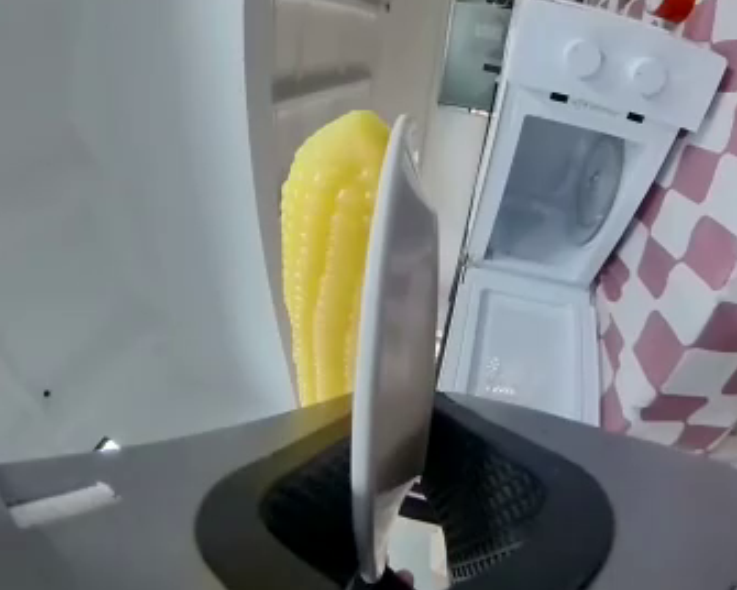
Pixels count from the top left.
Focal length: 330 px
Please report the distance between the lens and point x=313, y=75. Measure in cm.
372.7 cm
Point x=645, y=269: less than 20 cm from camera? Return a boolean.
false
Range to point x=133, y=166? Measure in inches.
76.2 in
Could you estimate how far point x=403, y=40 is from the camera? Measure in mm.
4145 mm
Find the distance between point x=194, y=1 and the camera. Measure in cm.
113.7 cm
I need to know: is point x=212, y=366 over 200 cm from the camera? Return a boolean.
true
